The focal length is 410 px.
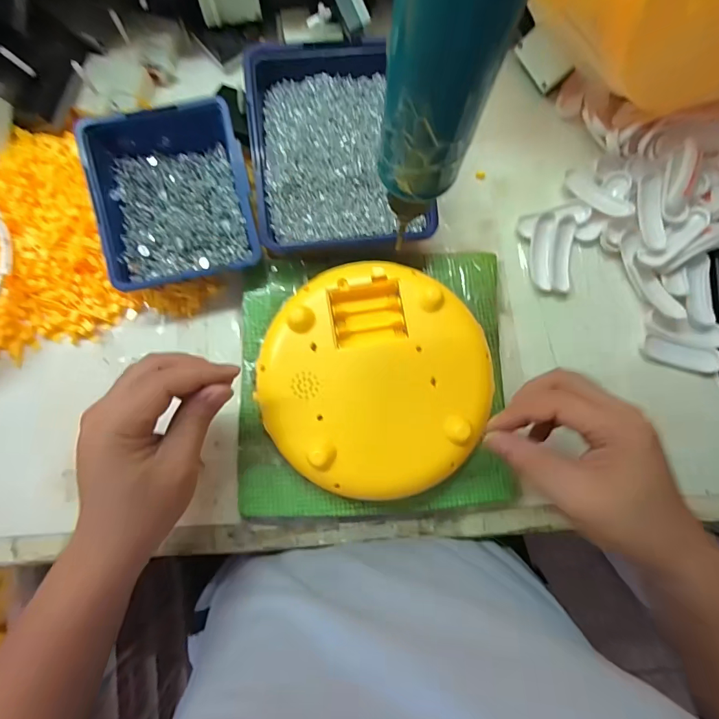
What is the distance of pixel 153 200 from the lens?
0.35 m

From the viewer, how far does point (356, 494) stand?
0.974ft

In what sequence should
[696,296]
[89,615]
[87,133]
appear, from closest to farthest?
1. [89,615]
2. [87,133]
3. [696,296]

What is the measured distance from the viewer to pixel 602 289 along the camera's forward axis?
375 mm

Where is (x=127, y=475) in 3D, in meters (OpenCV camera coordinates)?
(-0.133, 0.067, 0.233)

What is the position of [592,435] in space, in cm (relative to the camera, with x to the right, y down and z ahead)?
(13.6, 4.4, 23.7)

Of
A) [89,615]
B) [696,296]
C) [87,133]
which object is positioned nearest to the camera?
[89,615]

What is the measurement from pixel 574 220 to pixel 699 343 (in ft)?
0.51

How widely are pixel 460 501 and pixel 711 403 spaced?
0.25 m

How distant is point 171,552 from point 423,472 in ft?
0.71

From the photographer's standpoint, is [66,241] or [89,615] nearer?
[89,615]

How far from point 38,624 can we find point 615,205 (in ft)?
1.73

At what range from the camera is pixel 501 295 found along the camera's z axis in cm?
37.8

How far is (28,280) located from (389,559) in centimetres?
37.9

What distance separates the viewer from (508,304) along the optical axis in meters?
0.38

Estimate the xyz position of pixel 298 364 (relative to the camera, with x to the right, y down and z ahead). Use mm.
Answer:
(-46, 4, 304)

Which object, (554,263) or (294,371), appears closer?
(294,371)

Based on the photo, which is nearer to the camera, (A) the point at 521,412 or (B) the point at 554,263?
(A) the point at 521,412

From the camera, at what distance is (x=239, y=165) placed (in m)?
0.33

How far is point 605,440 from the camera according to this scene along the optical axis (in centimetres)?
23.4

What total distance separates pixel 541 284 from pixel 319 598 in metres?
0.32

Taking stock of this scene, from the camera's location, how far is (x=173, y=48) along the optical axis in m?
0.40

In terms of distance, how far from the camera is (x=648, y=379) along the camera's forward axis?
0.36 metres
